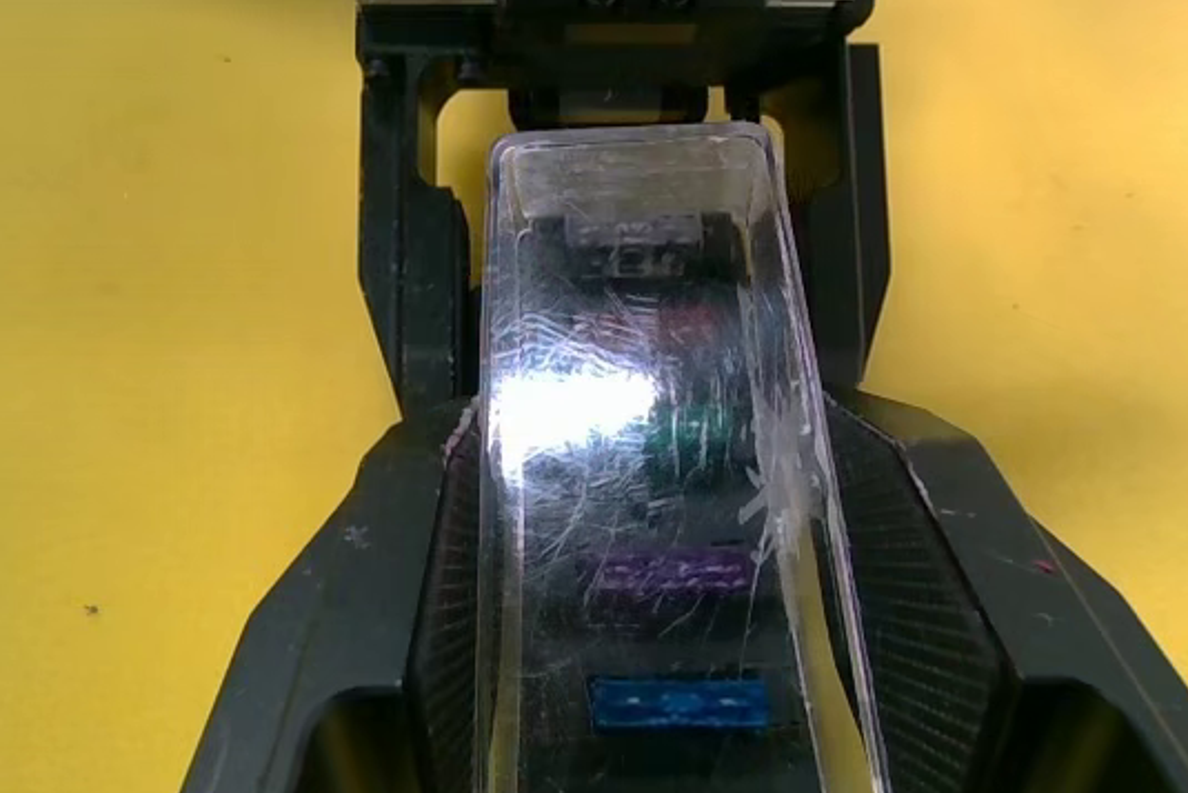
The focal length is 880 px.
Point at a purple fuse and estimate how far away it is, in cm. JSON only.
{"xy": [665, 574], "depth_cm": 9.0}
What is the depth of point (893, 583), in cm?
7.4
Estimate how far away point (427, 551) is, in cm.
6.8
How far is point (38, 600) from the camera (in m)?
0.116
